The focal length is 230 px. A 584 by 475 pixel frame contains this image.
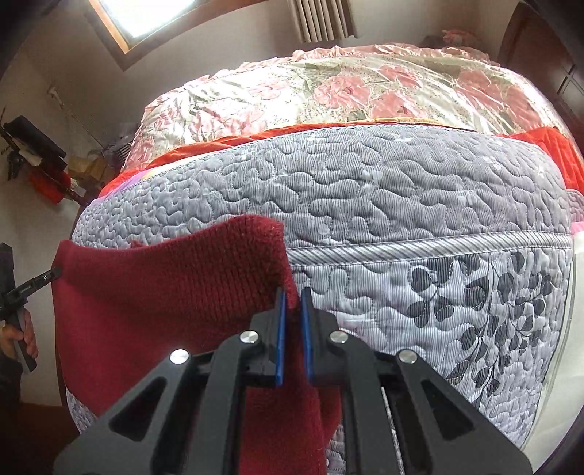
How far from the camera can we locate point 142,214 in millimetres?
286

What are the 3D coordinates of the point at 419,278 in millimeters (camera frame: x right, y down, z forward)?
(98, 30, 154)

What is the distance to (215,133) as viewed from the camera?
2.274ft

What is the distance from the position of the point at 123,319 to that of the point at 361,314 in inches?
8.18

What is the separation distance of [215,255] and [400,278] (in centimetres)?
13.5

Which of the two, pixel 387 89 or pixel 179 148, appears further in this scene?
pixel 179 148

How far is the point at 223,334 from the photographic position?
12.7 cm

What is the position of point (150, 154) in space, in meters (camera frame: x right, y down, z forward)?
(-0.588, -0.351, 0.742)

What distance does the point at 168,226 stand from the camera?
0.258 metres

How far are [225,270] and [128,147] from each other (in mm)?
2185

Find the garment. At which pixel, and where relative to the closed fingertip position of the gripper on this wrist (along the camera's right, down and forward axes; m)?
(153,303), offset (-0.104, 0.010, 0.008)

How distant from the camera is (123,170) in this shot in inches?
31.15

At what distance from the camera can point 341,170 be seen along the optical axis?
0.192m

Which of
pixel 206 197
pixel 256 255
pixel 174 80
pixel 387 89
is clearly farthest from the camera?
pixel 174 80

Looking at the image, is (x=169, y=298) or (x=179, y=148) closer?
(x=169, y=298)

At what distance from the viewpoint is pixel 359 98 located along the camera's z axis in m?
0.583

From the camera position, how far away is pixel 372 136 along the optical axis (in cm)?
19.7

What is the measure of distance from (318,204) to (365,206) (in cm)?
4.1
